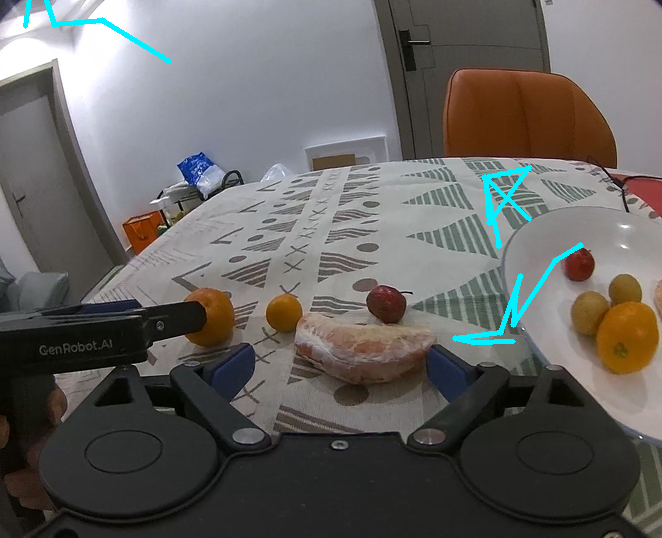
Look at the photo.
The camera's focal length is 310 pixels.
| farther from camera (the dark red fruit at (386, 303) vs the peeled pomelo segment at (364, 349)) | The dark red fruit. |
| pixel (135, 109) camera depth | 1620 mm. |
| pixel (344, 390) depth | 159 mm. |
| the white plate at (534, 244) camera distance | 179 mm. |
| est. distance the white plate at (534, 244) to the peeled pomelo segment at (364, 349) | 134 mm. |
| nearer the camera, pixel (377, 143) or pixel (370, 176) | Pixel (370, 176). |
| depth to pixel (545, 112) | 547 mm. |
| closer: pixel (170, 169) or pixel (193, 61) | Pixel (193, 61). |
